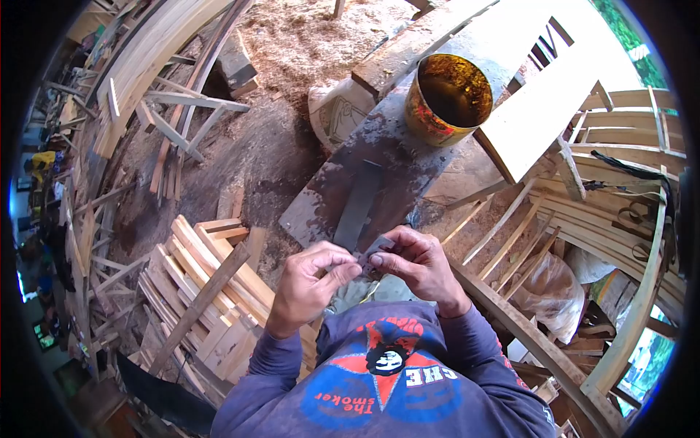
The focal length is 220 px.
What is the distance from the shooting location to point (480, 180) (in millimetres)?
1326

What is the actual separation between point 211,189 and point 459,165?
1706mm

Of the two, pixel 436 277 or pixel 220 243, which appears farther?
pixel 220 243

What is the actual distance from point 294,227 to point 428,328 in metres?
0.386

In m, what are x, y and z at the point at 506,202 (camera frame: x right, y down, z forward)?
(1.098, -0.151, 1.311)

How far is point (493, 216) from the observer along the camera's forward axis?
1312 mm

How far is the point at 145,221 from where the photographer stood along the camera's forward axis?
4.338ft

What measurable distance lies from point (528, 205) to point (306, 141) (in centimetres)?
167.7

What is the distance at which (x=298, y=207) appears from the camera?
1.669 ft

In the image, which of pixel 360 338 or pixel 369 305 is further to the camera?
pixel 369 305

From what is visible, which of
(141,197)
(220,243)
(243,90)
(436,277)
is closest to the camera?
(436,277)

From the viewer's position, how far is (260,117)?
4.299 ft

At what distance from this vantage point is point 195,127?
51.73 inches

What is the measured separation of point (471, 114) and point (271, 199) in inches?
48.37

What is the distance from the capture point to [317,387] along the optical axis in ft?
0.814

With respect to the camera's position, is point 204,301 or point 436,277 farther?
point 204,301

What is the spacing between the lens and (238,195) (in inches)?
52.34

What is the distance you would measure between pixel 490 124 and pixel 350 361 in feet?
2.132

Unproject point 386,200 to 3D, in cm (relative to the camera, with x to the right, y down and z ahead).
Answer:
(7.6, -5.3, 49.4)

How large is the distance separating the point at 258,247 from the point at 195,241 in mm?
506

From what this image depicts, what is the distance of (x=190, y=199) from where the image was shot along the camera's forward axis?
1.352 metres

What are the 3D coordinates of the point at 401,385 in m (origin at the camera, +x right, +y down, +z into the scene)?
(0.067, 0.218, 0.239)

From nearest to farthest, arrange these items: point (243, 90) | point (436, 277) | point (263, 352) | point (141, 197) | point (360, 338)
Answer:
point (436, 277) → point (263, 352) → point (360, 338) → point (243, 90) → point (141, 197)
